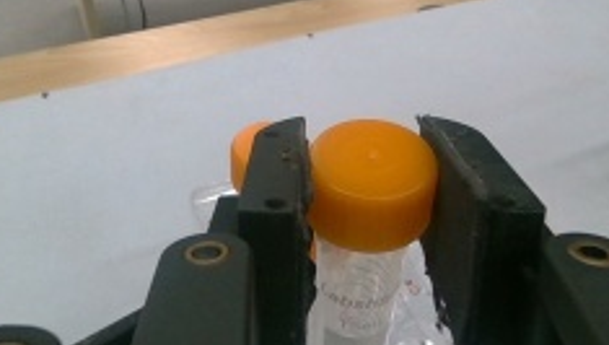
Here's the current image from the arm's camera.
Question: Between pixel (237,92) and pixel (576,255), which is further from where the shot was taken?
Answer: pixel (237,92)

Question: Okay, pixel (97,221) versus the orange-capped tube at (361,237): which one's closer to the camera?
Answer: orange-capped tube at (361,237)

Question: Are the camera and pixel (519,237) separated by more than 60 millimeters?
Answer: yes

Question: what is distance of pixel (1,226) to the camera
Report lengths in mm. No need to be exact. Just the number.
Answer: 284

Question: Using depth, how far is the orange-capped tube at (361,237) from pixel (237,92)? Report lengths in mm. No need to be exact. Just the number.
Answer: 299

